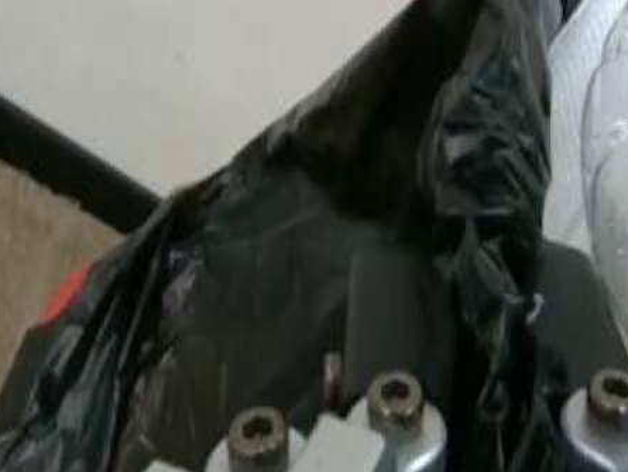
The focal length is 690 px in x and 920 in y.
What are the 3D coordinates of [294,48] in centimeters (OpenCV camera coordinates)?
(-1.7, -12.5, 61.1)

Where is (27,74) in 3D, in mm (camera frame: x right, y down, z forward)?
(-255, -109, 641)

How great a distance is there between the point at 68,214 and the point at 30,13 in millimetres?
148

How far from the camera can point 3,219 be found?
2.127 ft

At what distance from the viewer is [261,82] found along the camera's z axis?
62.9 cm

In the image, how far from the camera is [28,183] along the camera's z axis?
679 mm

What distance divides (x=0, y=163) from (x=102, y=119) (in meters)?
0.102

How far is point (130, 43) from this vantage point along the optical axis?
2.029ft

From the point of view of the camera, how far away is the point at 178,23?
0.606 m

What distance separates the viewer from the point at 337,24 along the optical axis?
59.7 centimetres

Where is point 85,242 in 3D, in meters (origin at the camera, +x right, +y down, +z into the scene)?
(-0.218, 0.004, 0.683)

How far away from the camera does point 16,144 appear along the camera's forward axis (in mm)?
668

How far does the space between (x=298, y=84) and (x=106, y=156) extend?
195 mm

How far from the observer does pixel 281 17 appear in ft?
1.963

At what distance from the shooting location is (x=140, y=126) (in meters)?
0.659
